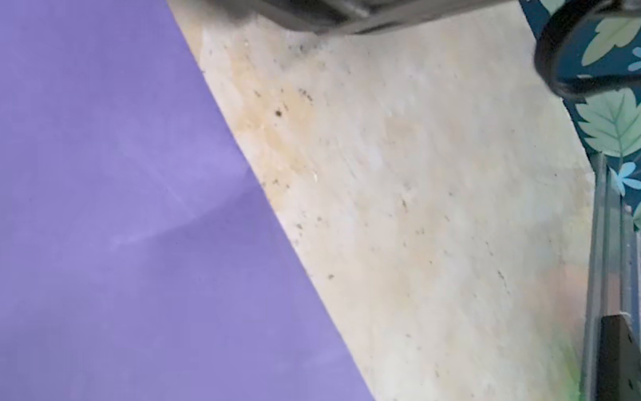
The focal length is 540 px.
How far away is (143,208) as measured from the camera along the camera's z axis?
4.25 inches

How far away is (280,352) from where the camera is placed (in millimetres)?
134

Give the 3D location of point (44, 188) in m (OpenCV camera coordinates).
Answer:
(-0.050, -0.002, 0.089)

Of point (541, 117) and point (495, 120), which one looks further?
point (541, 117)

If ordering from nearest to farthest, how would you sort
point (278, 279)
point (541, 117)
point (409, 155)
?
point (278, 279) < point (409, 155) < point (541, 117)

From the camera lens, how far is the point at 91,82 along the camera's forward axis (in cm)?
10.1

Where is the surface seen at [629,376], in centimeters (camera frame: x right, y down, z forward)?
(16.7, 9.4, 37.1)

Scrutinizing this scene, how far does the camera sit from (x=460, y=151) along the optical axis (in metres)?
0.281

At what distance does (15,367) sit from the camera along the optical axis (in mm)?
78

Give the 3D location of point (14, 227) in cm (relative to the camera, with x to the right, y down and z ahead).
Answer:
(-5.2, 0.4, 8.3)

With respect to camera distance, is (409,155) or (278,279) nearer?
(278,279)

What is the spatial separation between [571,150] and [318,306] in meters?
0.374

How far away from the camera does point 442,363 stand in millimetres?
208

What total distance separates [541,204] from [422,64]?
13.9cm

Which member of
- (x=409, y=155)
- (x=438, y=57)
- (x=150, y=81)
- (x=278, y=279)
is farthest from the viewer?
(x=438, y=57)

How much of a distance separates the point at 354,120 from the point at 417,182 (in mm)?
44

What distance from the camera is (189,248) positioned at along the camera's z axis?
11.7 cm

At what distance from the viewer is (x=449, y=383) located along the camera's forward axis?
8.19 inches

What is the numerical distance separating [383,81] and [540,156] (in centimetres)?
19.6

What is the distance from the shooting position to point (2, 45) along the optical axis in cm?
8.6

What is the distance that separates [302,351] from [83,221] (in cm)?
6.9

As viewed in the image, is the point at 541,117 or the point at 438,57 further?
the point at 541,117
